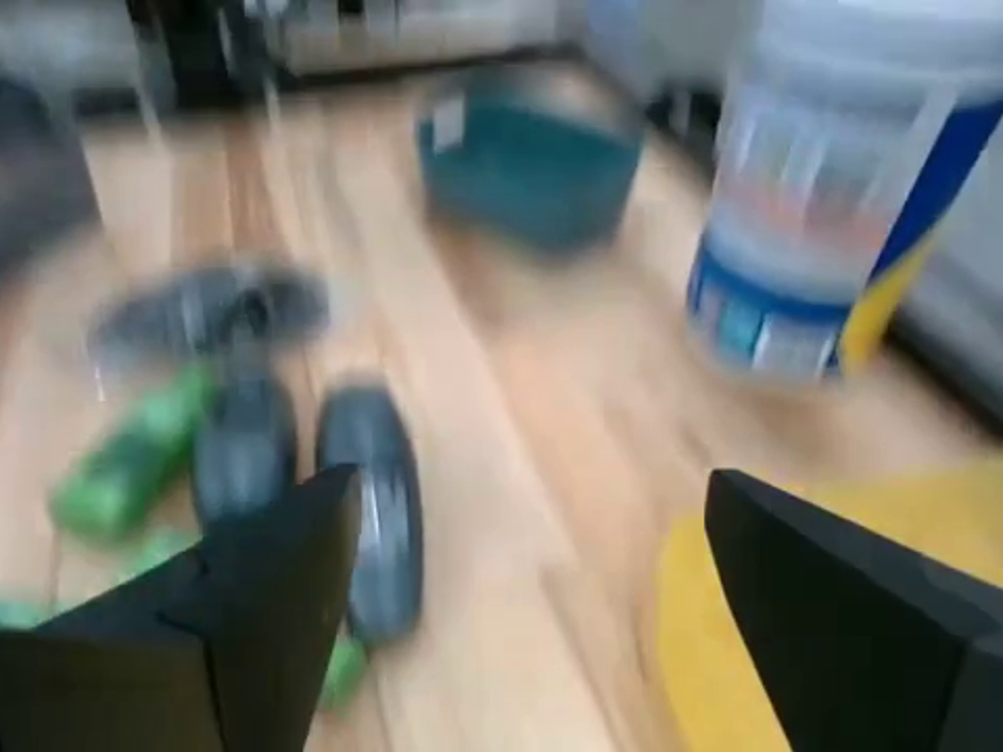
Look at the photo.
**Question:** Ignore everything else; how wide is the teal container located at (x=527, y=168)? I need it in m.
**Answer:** about 0.160 m

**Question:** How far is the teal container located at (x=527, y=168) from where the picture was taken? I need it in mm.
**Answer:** about 535 mm

